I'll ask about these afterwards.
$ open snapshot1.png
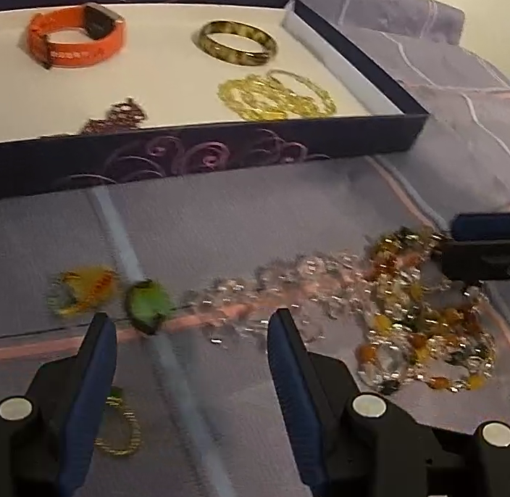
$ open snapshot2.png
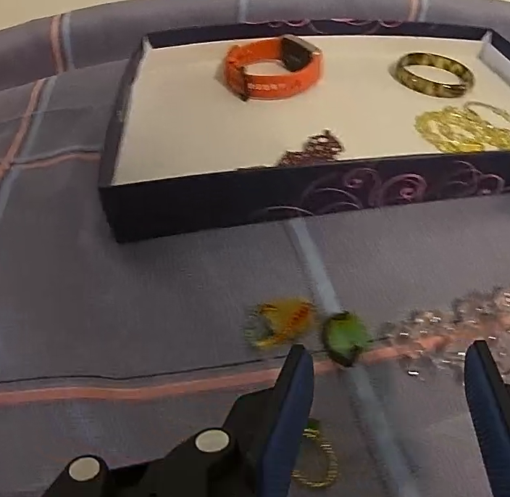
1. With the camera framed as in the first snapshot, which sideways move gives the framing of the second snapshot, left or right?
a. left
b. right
a
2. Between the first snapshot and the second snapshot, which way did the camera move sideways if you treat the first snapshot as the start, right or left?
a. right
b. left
b
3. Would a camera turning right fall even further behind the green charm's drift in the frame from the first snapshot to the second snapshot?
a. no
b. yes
a
